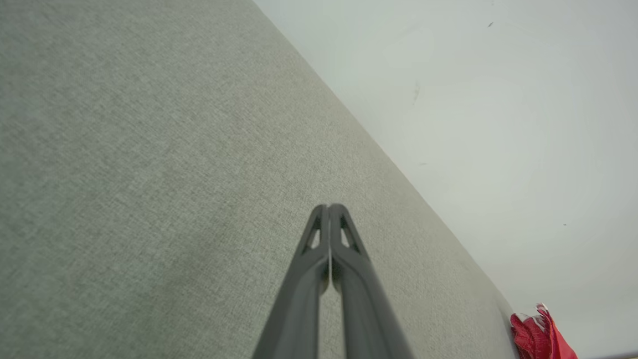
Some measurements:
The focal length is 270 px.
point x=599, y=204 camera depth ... 63.6cm
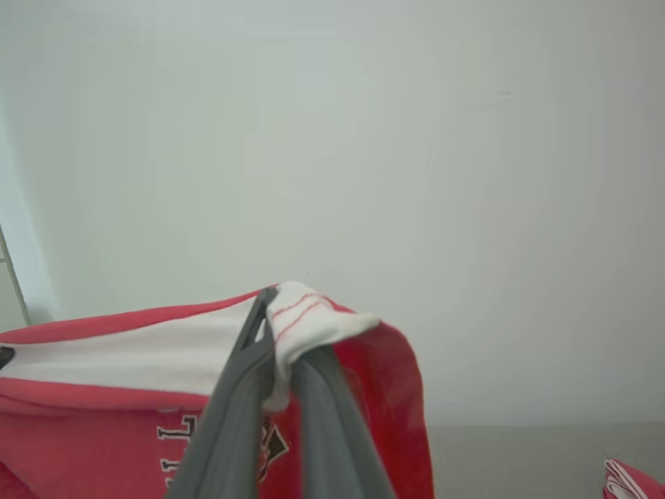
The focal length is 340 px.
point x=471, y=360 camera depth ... 65.9cm
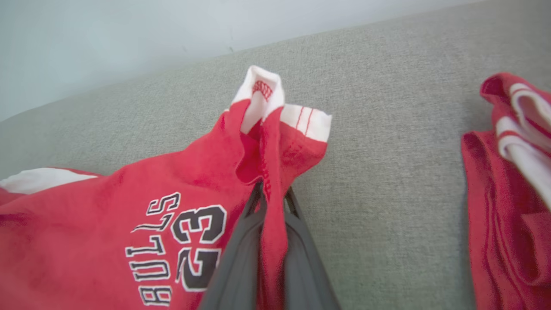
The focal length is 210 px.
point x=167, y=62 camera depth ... 45.5cm
